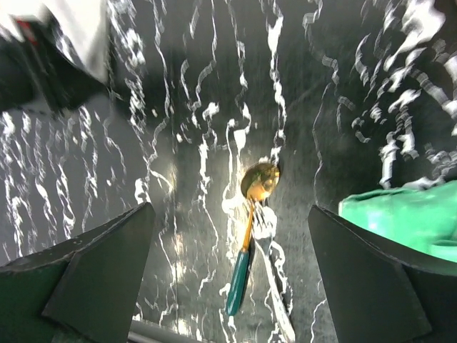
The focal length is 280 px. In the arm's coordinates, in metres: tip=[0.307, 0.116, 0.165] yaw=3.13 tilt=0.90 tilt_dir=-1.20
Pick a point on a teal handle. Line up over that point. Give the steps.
Teal handle: pixel (238, 278)
Going straight down, the gripper lands at: (293, 185)
Gap right in the picture: about -0.060 m
Gap up in the picture: about -0.106 m
Picture right, in the arm's axes = (cos(yaw), sin(yaw)) = (cos(3.13), sin(3.13)) = (-1.000, 0.012)
Picture up, in the arm's axes = (-sin(yaw), cos(yaw)) = (-0.012, -1.000)
Move = gap right * picture right + gap up * picture up = -0.060 * (-1.000, 0.012) + (-0.106) * (-0.012, -1.000) = (0.061, 0.105) m
Goal = tip + move = (0.307, 0.116) + (0.061, 0.105) = (0.368, 0.221) m
Distance to move = sqrt(0.061^2 + 0.105^2) = 0.121 m
Lined up to begin with (within 0.02 m)? 0.121 >= 0.02, so no
